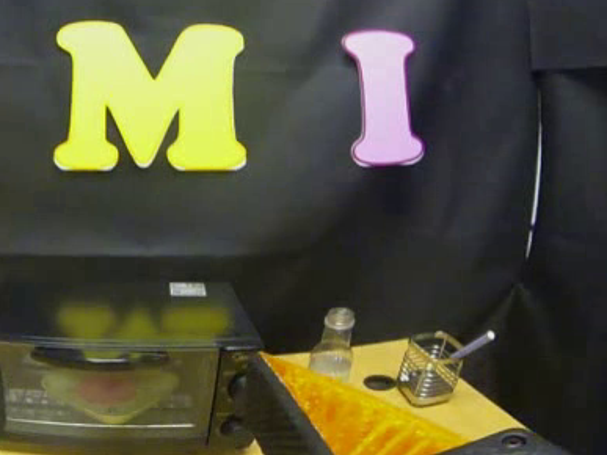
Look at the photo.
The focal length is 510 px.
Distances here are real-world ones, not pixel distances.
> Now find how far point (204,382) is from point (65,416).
16.6 cm.
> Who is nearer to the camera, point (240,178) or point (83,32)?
Point (83,32).
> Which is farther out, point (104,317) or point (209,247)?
Point (209,247).
